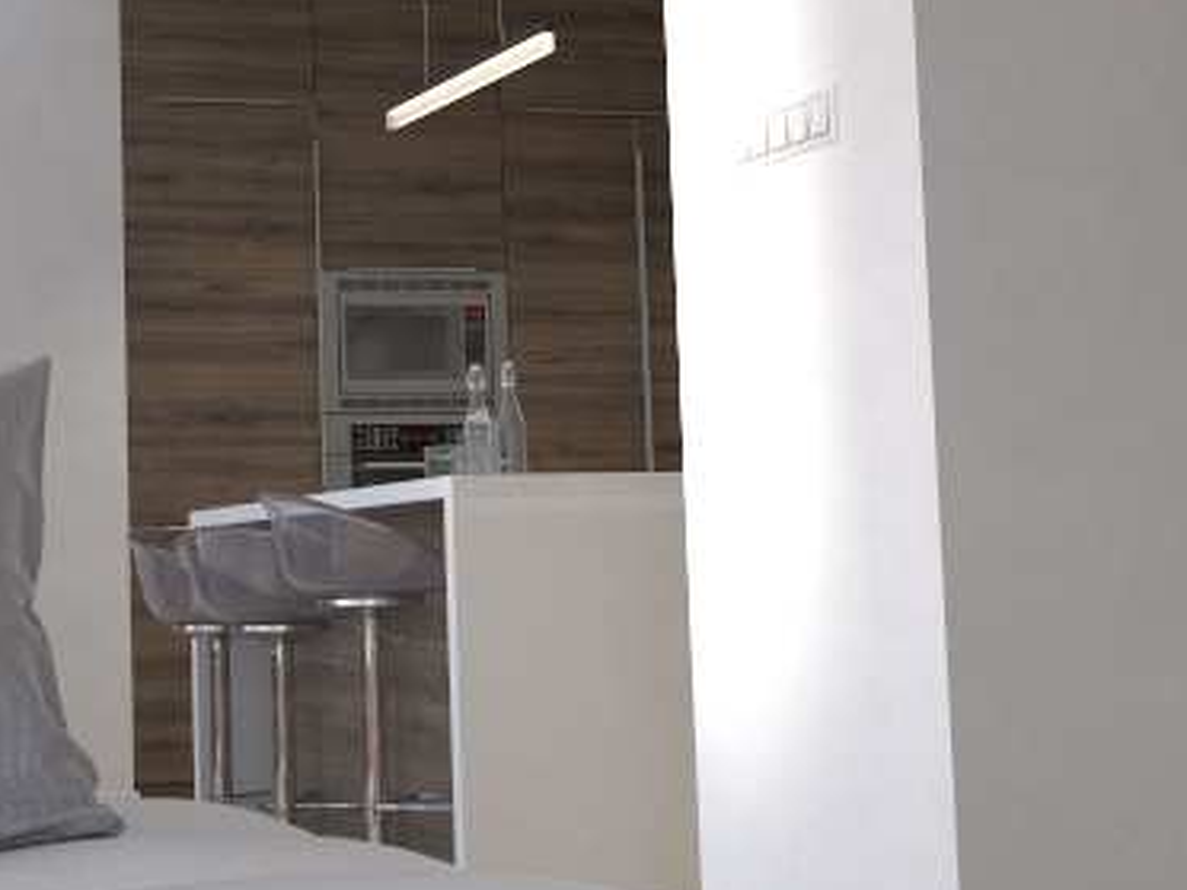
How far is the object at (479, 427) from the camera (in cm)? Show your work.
Edge pixels: (474, 364), (474, 474)
Real size: about 23.1 cm
Apparent size = 474 - 364 = 110 px
Focal length: about 2830 px
Distance = focal length * real size / apparent size = 2830 * 23.1 / 110 = 594.3 cm
